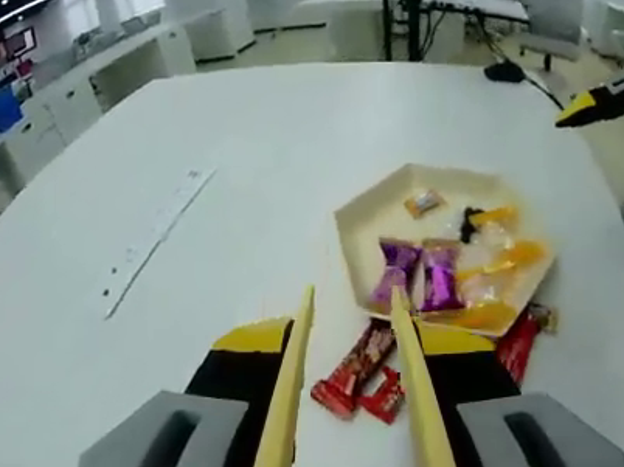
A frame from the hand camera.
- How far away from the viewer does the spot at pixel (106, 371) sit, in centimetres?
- Looks like 27.4 cm.
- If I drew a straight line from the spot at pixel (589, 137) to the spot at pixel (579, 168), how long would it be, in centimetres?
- Straight line: 183.3 cm.
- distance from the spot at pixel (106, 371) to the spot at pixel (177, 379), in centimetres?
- roughly 9.4 cm
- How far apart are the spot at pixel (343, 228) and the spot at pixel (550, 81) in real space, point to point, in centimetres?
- The distance is about 287.5 cm.
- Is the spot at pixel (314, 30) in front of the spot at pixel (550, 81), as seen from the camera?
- No
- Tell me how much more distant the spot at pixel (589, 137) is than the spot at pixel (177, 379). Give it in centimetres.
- 119.7 cm.
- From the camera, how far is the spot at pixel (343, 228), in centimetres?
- 33.0 cm or so.
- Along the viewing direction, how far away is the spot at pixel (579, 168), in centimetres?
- 34.3 cm or so.
